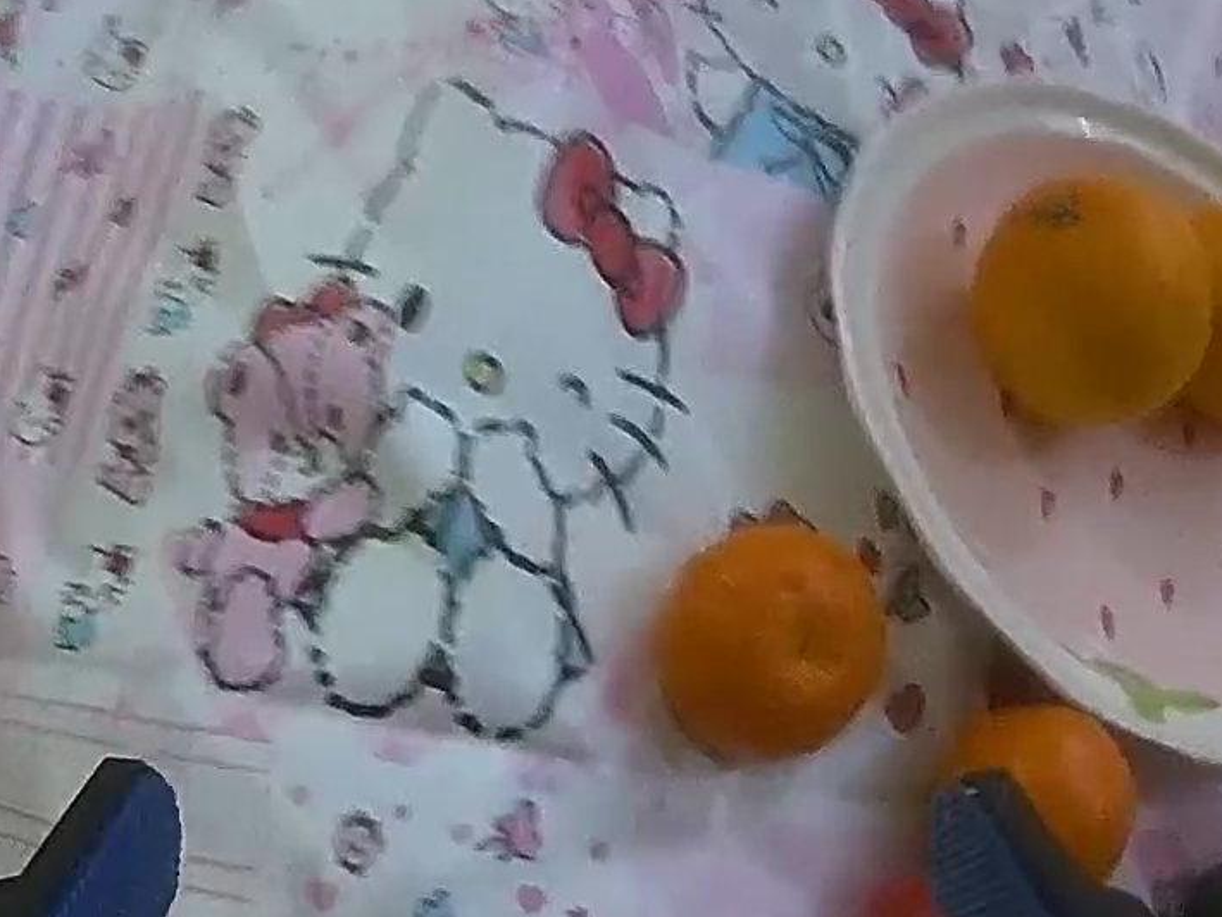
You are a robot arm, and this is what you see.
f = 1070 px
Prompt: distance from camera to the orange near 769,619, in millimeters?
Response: About 187 mm.

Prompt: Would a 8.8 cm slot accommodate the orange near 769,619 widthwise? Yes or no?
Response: Yes.

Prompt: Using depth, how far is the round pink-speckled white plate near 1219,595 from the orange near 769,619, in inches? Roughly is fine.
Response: About 6 in.

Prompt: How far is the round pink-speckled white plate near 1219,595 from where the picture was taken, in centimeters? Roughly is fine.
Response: About 24 cm.

